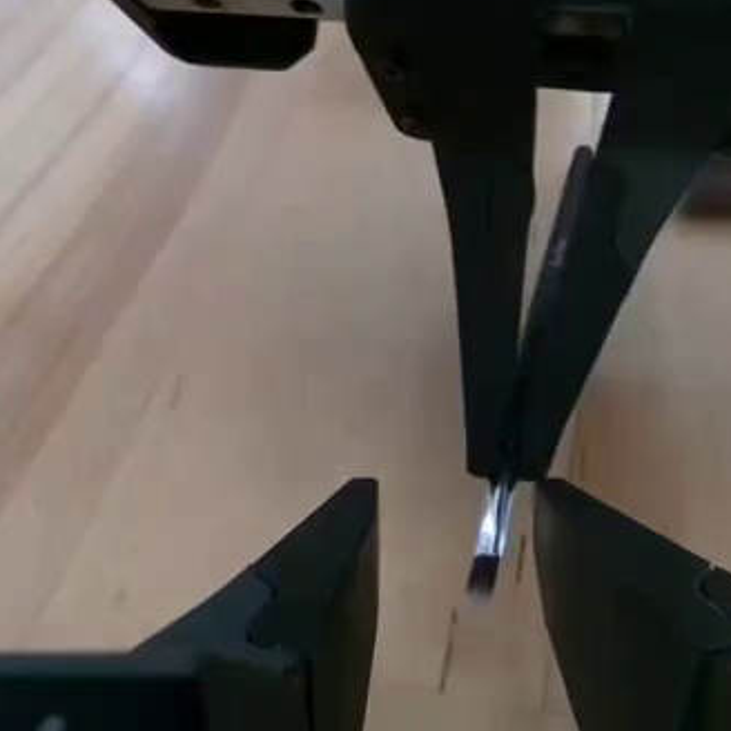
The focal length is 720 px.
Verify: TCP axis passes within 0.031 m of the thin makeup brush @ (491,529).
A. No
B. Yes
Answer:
B
